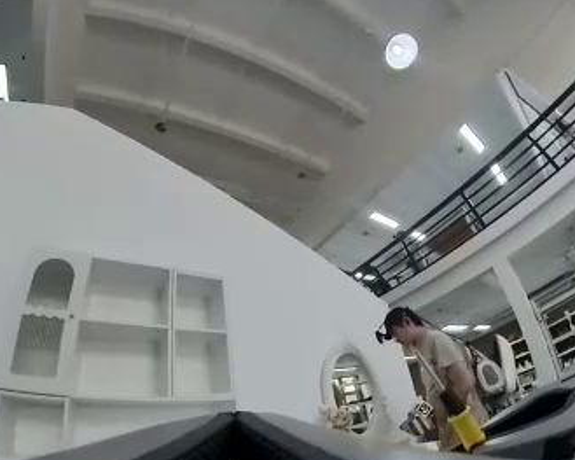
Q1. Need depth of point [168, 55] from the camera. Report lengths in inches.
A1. 160.4 in

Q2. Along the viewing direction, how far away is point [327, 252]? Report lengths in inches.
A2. 274.9 in

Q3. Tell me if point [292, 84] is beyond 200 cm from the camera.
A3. yep

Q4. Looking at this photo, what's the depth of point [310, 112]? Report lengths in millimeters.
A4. 5594 mm

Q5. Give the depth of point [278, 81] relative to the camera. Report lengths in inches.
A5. 196.0 in

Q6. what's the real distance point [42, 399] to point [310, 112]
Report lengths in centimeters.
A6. 604.4 cm

